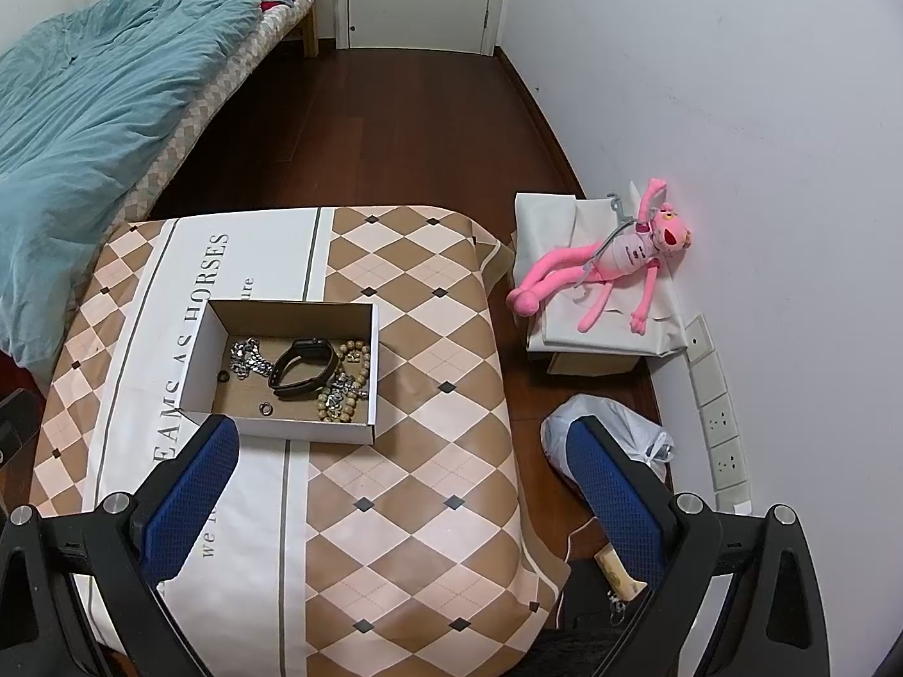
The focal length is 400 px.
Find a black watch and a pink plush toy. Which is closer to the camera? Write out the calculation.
Black watch: pixel (316, 351), depth ~ 38.8 cm
Pink plush toy: pixel (662, 232), depth ~ 64.2 cm
Compare the depths: 38.8 < 64.2
Answer: black watch
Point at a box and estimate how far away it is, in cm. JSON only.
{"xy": [274, 322], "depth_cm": 39.4}
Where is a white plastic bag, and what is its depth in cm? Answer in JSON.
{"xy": [645, 440], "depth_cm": 61.1}
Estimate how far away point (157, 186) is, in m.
0.626
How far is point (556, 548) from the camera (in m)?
0.651
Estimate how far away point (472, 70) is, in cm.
184.8
